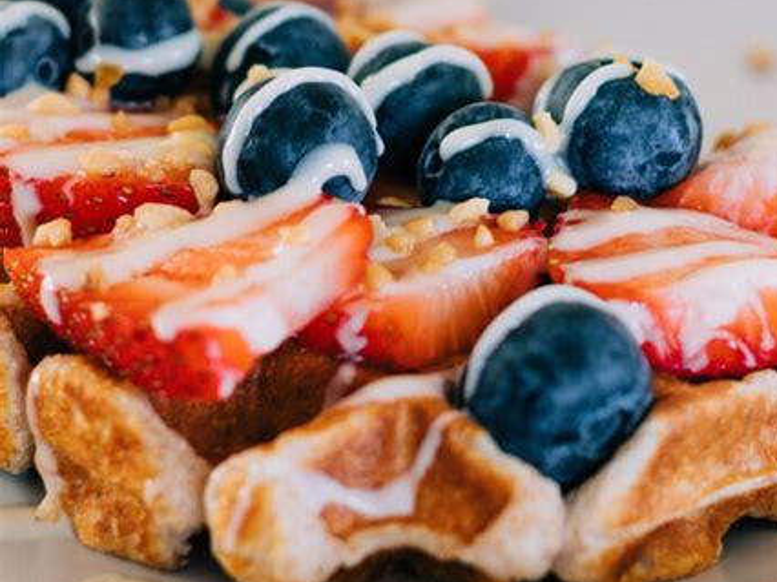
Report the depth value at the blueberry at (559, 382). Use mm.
about 204 mm
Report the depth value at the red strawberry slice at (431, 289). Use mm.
about 219 mm
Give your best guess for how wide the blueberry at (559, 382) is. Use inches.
about 0.6 in
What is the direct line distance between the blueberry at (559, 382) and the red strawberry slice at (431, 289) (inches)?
about 0.8 in
